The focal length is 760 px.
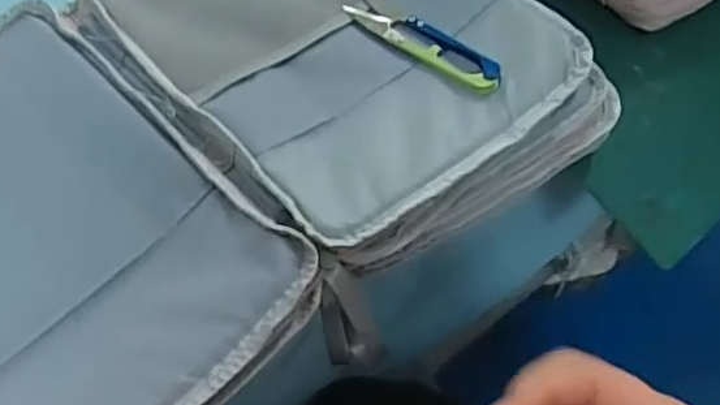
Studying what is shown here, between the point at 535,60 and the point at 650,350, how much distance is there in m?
0.929

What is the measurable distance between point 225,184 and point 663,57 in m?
0.340

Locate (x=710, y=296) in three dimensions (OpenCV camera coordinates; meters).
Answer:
(0.557, 0.149, 1.193)

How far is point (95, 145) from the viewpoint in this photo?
0.454m

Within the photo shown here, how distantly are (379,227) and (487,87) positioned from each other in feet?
0.386

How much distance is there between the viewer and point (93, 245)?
42.3cm

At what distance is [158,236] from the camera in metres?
0.421

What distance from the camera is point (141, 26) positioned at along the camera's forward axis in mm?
494

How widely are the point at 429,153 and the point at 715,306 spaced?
0.937m

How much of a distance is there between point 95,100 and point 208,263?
0.448 feet

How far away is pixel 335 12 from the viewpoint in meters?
0.508

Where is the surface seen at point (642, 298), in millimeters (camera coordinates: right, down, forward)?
(469, 160, 1249)

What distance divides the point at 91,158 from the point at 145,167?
0.036 metres

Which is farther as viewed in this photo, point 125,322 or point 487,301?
point 487,301

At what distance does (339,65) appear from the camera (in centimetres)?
48.3

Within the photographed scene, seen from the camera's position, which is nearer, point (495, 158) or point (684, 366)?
point (495, 158)

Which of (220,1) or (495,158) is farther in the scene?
(220,1)

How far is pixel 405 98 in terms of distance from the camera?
1.524 feet

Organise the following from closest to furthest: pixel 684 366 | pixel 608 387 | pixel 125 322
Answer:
1. pixel 608 387
2. pixel 125 322
3. pixel 684 366

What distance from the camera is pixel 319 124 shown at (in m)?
0.457

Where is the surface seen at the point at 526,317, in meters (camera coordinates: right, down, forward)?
(0.275, 0.189, 1.242)

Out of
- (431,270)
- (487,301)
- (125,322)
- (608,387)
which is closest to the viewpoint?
(608,387)

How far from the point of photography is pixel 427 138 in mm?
444
